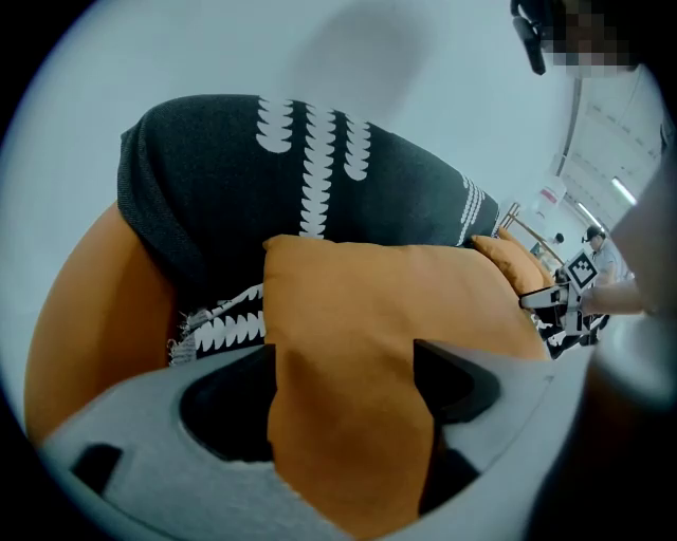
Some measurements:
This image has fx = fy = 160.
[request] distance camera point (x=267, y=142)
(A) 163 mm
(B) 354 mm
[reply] A
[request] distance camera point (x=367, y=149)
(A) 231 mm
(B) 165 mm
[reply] A
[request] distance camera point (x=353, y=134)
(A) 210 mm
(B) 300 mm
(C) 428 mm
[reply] A
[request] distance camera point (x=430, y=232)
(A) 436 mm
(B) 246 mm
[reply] A
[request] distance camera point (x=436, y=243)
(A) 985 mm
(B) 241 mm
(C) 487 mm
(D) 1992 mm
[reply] C
